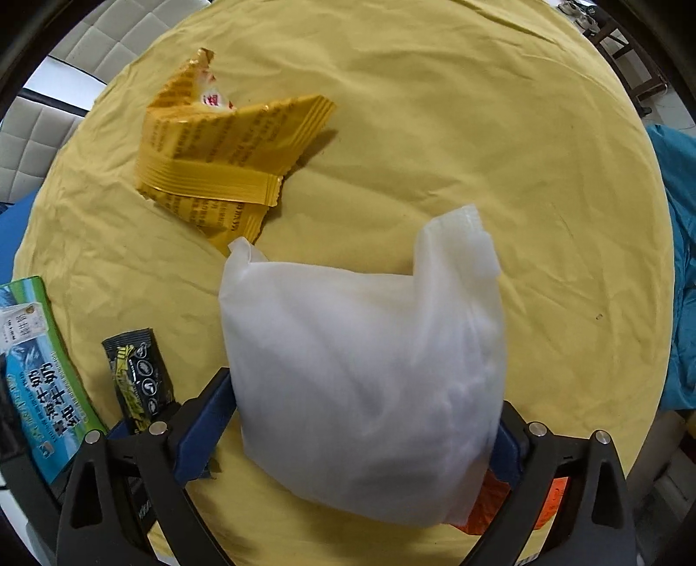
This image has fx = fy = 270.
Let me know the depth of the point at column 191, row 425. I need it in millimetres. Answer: 70 millimetres
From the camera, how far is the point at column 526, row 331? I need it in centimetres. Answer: 11 centimetres
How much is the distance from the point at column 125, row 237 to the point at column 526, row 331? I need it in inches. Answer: 9 inches
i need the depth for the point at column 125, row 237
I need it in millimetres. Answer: 122 millimetres
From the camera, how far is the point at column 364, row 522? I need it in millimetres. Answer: 149 millimetres
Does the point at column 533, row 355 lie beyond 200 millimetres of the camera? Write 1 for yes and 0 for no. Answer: 0
